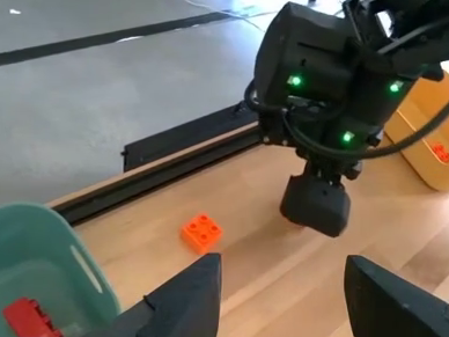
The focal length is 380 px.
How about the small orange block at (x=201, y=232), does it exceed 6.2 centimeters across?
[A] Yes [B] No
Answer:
B
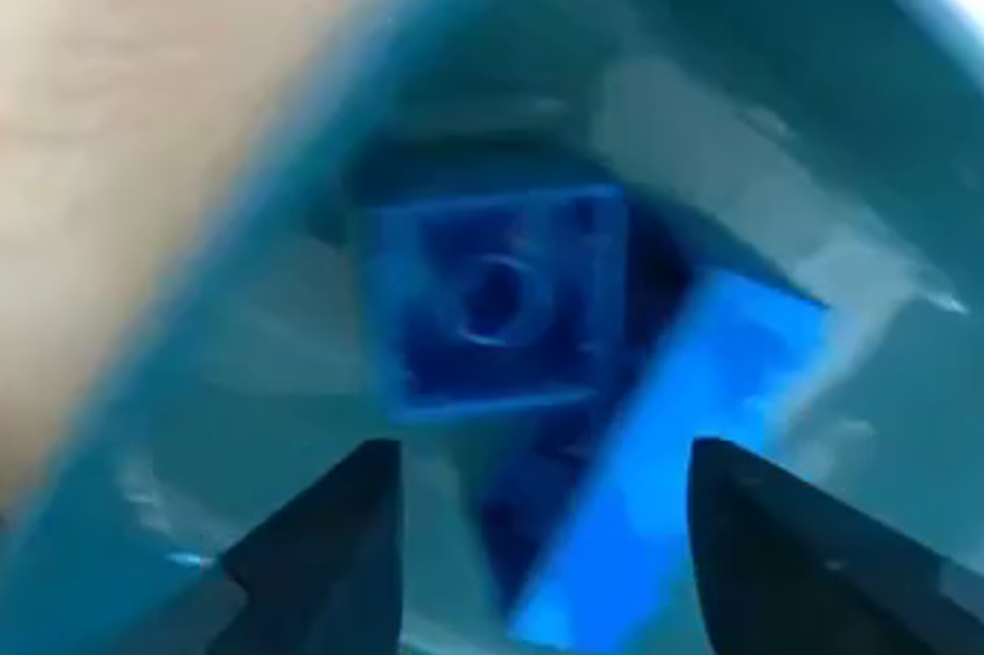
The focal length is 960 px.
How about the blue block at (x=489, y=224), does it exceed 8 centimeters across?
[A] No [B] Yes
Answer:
A
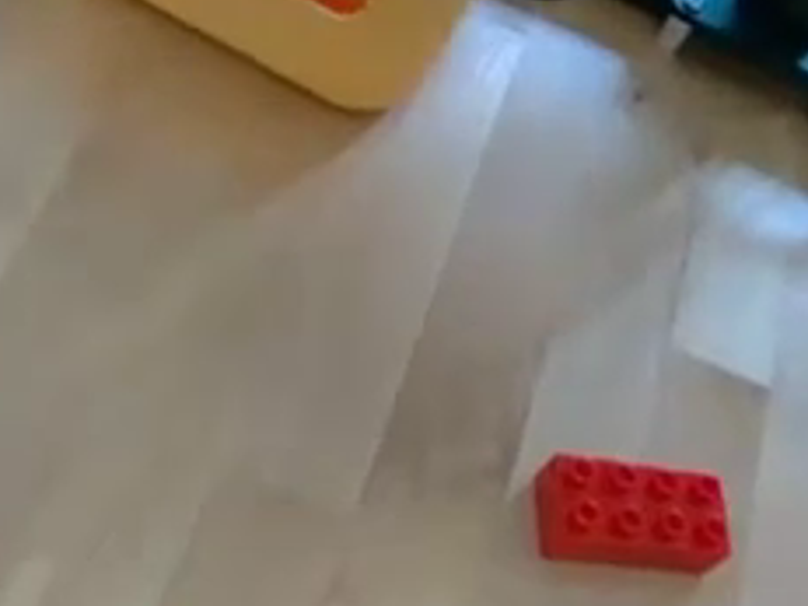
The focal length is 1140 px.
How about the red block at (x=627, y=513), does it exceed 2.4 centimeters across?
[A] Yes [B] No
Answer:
A
